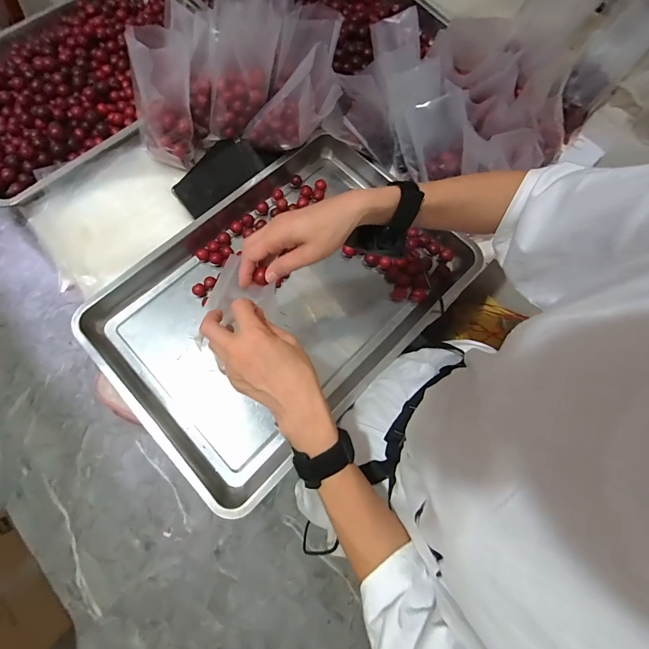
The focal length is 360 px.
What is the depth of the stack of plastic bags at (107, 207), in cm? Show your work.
Opposite edges: (54, 266), (184, 171)
Physical size ≈ 29.4 cm
Apparent size = sqrt((184 - 54)^2 + (266 - 171)^2) = 161 px
Depth = focal length * physical size / apparent size = 360 * 29.4 / 161 = 65.7 cm
